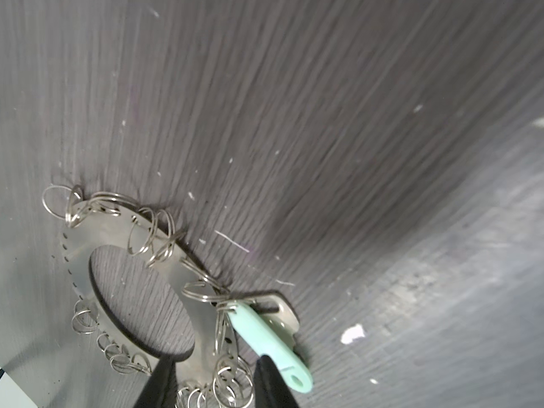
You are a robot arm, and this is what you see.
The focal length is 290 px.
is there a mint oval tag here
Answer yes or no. Yes.
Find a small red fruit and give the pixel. No small red fruit visible.
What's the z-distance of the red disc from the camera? Not visible.
